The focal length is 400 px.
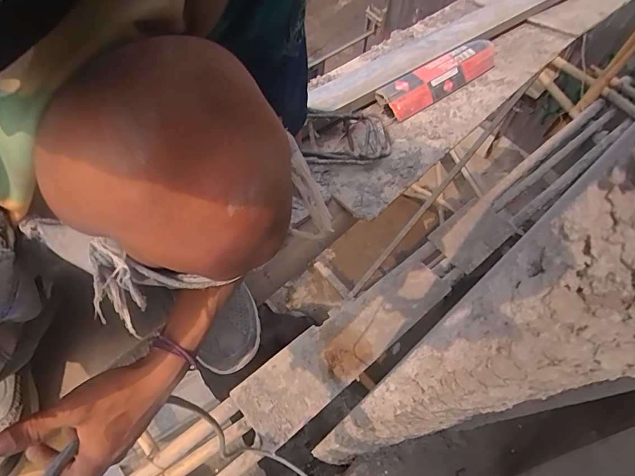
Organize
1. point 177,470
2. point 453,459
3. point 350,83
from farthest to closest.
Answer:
point 177,470 > point 453,459 > point 350,83

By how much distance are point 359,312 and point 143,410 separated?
91.81 inches

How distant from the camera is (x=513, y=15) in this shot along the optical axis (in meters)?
1.00

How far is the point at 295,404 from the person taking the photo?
2.37m

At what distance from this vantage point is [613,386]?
0.54 metres

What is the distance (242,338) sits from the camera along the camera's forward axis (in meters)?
0.49

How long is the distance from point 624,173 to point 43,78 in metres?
0.25

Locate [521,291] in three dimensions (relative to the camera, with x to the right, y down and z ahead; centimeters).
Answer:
(7.5, 2.0, 15.2)

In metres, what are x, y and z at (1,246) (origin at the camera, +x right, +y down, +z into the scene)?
(-0.197, 0.005, 0.247)

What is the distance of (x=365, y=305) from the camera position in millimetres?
2675

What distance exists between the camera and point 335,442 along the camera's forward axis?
78.8 cm

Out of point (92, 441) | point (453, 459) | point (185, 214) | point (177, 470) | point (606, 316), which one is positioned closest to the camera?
point (606, 316)

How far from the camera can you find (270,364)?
247.5 centimetres

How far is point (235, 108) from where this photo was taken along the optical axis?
17.3cm

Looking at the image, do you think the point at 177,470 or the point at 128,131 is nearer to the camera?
the point at 128,131

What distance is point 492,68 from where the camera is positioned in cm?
87.5

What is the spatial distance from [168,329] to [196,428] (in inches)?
90.05

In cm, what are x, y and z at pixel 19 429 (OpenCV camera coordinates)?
(-23.1, 14.9, 30.8)

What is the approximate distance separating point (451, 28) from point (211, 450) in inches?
89.35

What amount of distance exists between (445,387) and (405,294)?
2.57m

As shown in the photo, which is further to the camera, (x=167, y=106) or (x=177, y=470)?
(x=177, y=470)

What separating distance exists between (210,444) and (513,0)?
2373mm

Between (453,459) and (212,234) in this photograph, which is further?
(453,459)
